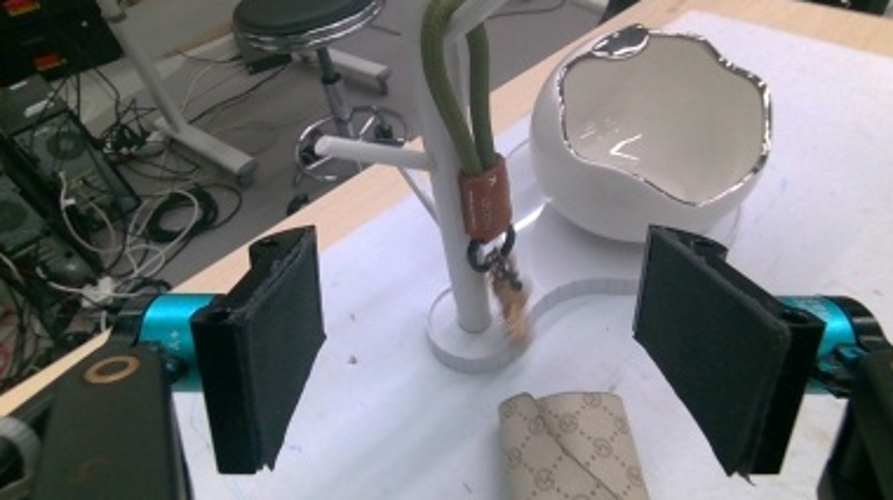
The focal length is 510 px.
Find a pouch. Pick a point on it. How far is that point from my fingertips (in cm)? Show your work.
Where the fingertips would meet: pixel (478, 289), depth ≈ 11.4 cm
Pouch: pixel (576, 468), depth ≈ 21.8 cm
Forward = object depth − fingertip depth = 21.8 − 11.4 = 10.4 cm
Right of the fingertips ≈ 5.1 cm
Down from the fingertips ≈ 8.4 cm
Total distance = √(forward² + right² + down²) = √(10.4² + 5.1² + 8.4²) = 14.3 cm
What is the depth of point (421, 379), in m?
0.29
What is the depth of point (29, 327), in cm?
123.0
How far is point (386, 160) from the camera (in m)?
0.20
